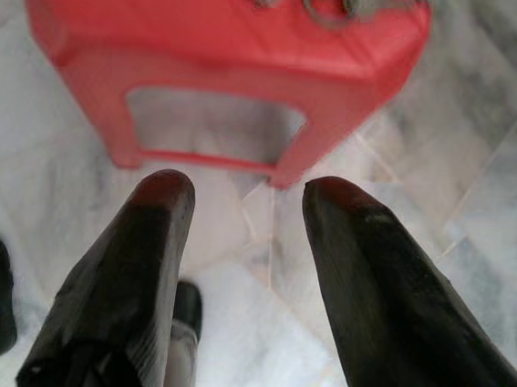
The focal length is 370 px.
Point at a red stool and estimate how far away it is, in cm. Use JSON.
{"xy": [124, 20], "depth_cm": 22.5}
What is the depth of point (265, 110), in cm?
68.2
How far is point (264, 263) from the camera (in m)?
0.647
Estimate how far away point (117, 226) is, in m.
0.072
